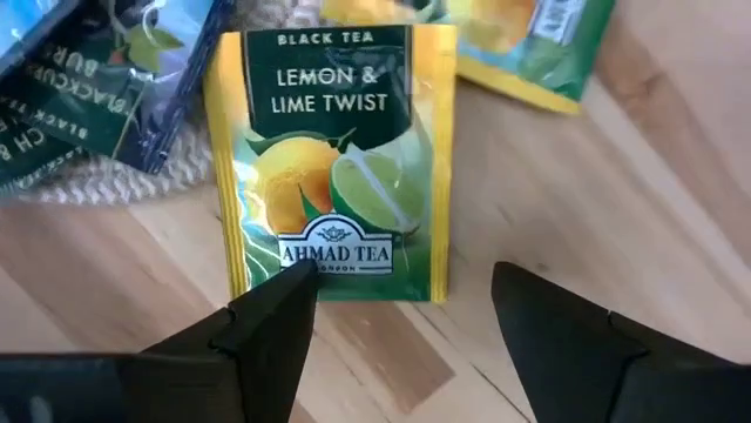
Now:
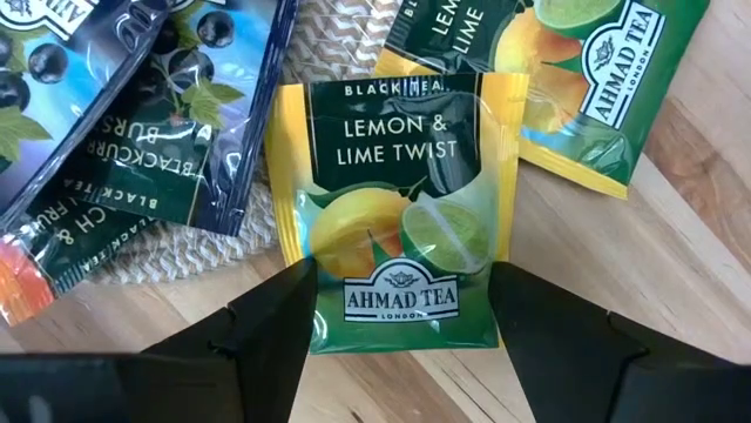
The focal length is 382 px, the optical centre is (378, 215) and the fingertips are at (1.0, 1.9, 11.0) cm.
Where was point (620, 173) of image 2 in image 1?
[570, 90]
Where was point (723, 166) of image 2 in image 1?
[666, 86]
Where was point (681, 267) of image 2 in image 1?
[625, 184]
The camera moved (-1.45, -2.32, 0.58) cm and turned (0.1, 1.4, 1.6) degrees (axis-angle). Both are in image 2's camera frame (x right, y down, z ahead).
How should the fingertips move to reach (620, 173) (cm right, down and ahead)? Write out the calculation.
In image 1: (570, 90)
Lens distortion: small
Corrected for the turn = (570, 90) rotated by (-0.1, -1.4, -1.6) degrees = (555, 87)
Disparity in y = 87 - 173 = -86 px
Pixels from centre = 87 - 215 = -128 px
Depth = (focal length × move down - pixels from centre × move ahead) / disparity = (382 × (-2.32) - (-128) × 0.58) / (-86) = (-886.24 - (-74.24)) / (-86) = -812 / (-86) = 9.4 cm
Right of the camera = (x - centre x) × depth / focal length = (620 - 378) × 9.4 / 382 = 6.0 cm
Down from the camera = (y - centre y) × depth / focal length = (173 - 215) × 9.4 / 382 = -1.0 cm
From the fingertips = (right, down, depth) - fingertips = (6.0, -1.0, 9.4) - (1.0, 1.9, 11.0) = (5.0, -2.9, -1.6) cm
If I closed now, would that point be between the fingertips? no
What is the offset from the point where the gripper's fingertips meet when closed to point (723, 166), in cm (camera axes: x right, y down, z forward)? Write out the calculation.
In image 1: (666, 86)
Lens distortion: small
Corrected for the turn = (666, 86) rotated by (-0.1, -1.4, -1.6) degrees = (648, 81)
Disparity in y = 81 - 166 = -85 px
Pixels from centre = 81 - 215 = -134 px
Depth = (focal length × move down - pixels from centre × move ahead) / disparity = (382 × (-2.32) - (-134) × 0.58) / (-85) = (-886.24 - (-77.72)) / (-85) = -808.52 / (-85) = 9.5 cm
Right of the camera = (x - centre x) × depth / focal length = (723 - 378) × 9.5 / 382 = 8.6 cm
Down from the camera = (y - centre y) × depth / focal length = (166 - 215) × 9.5 / 382 = -1.2 cm
From the fingertips = (right, down, depth) - fingertips = (8.6, -1.2, 9.5) - (1.0, 1.9, 11.0) = (7.6, -3.1, -1.5) cm
If I closed now, would that point be between the fingertips? no
